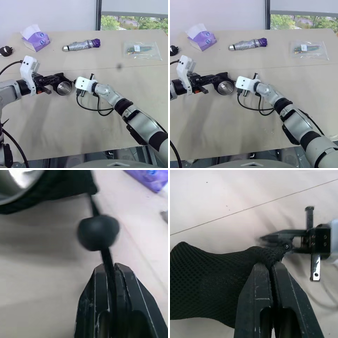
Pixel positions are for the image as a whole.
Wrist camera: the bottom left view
> Can you estimate how wide the round black bead seen at (x=98, y=232) actually is? Use a full sentence.
The estimated width of the round black bead seen at (x=98, y=232) is 1.0 in.
> What's the depth to the round black bead seen at (x=98, y=232)? Use a full sentence.
In this image, the depth of the round black bead seen at (x=98, y=232) is roughly 2.9 in.
